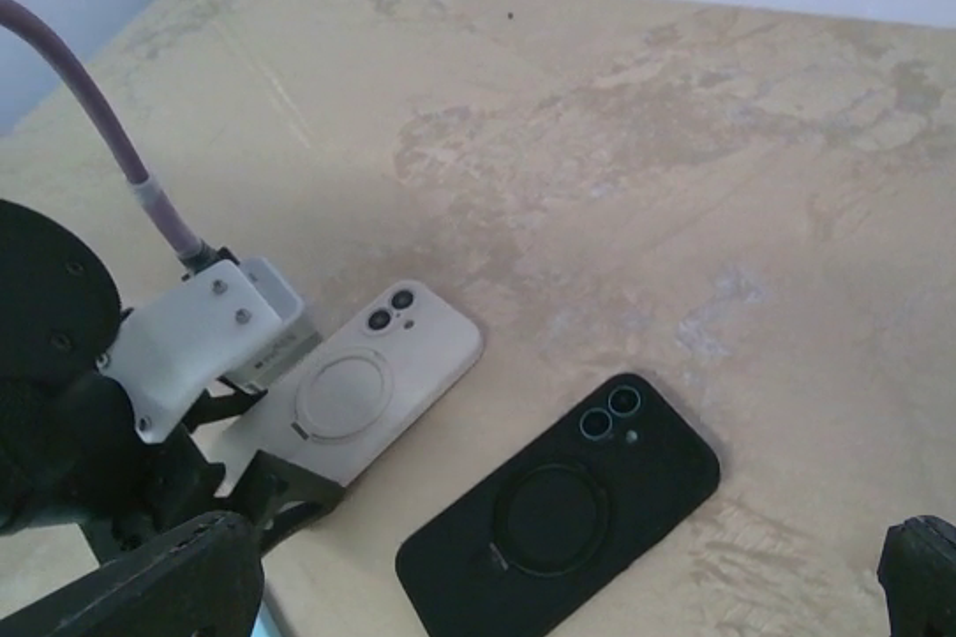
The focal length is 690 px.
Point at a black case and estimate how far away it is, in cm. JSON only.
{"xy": [547, 530], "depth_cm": 31.5}
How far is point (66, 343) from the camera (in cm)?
19.8
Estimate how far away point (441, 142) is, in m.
0.498
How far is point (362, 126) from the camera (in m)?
0.532
